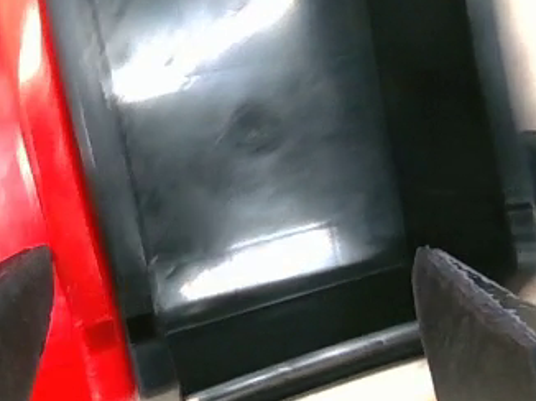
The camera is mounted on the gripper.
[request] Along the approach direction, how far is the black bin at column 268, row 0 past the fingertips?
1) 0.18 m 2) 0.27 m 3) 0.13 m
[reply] 3)
